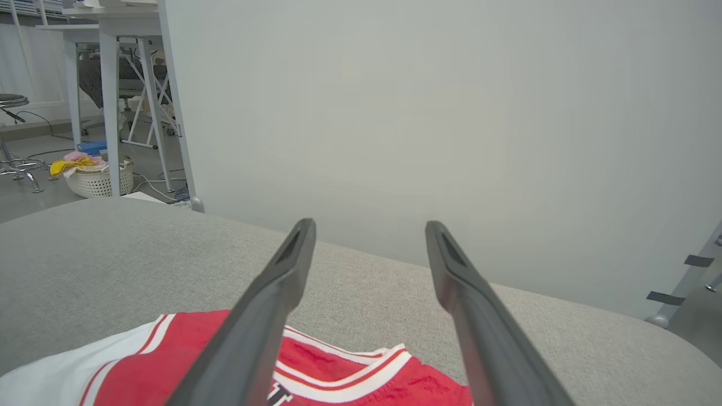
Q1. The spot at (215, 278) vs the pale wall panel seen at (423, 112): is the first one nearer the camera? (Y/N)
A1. Y

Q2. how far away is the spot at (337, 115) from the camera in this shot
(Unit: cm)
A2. 59.2 centimeters

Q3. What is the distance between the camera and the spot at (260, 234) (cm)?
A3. 46.9 centimeters

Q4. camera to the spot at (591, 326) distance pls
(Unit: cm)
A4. 33.6 centimeters

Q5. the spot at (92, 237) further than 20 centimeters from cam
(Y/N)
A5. Y

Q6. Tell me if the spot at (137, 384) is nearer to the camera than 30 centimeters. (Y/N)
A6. Y

